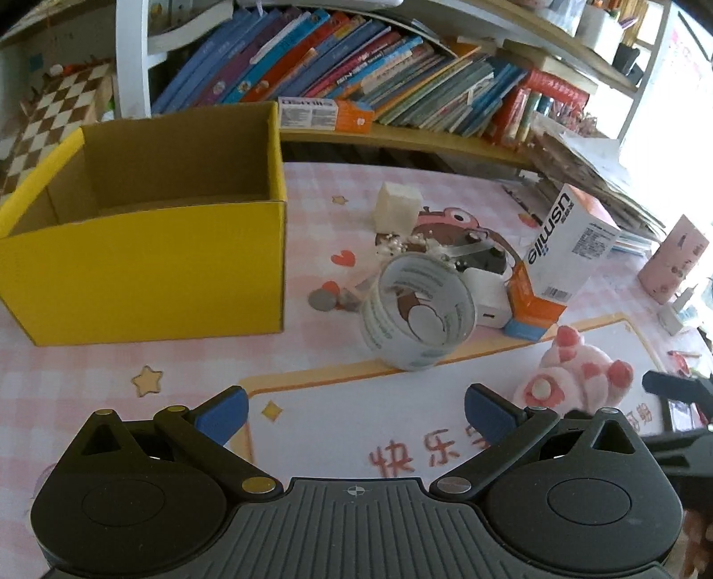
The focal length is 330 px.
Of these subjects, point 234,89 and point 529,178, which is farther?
point 529,178

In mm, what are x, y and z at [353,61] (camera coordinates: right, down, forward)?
(-7, -387, 417)

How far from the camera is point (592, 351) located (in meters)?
0.210

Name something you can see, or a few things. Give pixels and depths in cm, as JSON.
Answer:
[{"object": "tape roll", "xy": [416, 307], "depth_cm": 30.4}, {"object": "mat", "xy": [356, 401], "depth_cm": 23.3}]

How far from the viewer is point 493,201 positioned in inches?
19.27

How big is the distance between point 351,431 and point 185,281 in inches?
5.82

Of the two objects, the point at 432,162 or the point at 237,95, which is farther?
the point at 432,162

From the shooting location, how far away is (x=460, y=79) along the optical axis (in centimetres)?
47.2

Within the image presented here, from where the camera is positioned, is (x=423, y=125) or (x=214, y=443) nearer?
(x=214, y=443)

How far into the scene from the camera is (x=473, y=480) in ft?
0.199

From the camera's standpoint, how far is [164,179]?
32.0 cm

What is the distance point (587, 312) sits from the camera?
35.6cm

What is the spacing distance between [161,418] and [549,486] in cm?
10.2

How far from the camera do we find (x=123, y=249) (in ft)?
0.520

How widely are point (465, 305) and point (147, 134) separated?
0.367m

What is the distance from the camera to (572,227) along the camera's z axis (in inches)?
8.34

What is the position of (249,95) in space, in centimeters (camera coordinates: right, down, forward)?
(-17.0, -33.3, 42.4)

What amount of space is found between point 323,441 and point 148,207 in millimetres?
337
